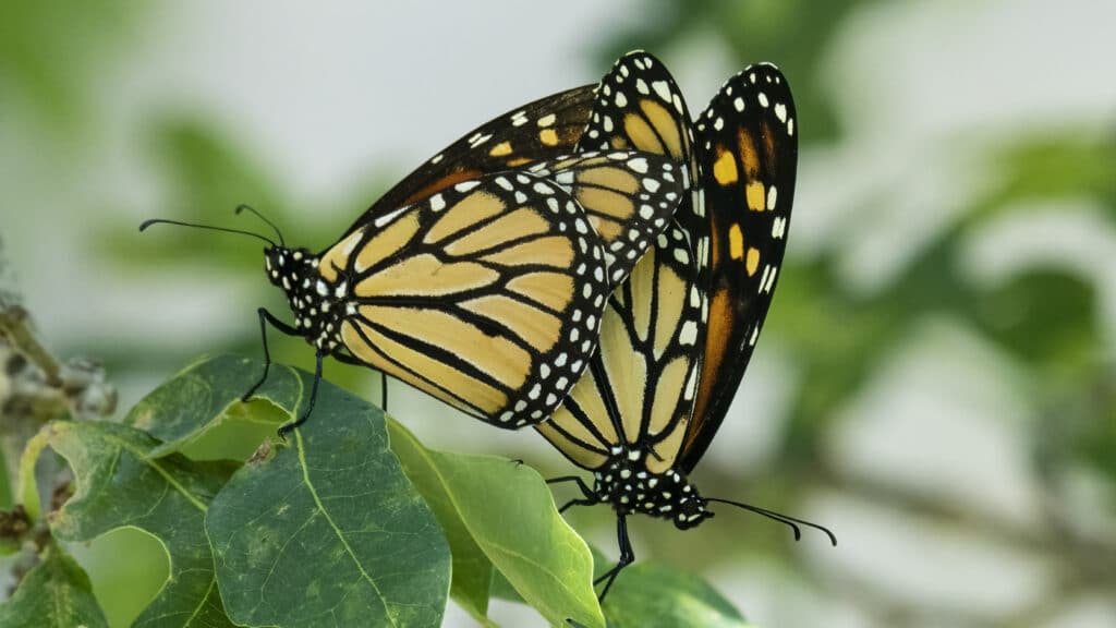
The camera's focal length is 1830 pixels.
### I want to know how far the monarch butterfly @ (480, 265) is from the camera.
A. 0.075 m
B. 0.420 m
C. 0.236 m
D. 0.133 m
C

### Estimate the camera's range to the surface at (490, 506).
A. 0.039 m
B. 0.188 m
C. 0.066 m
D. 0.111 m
B

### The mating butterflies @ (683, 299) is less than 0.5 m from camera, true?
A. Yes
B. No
A

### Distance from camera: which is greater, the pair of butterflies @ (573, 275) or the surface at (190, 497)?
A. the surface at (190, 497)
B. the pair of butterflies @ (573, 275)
B

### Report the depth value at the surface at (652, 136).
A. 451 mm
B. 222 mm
B

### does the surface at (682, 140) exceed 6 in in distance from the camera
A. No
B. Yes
B

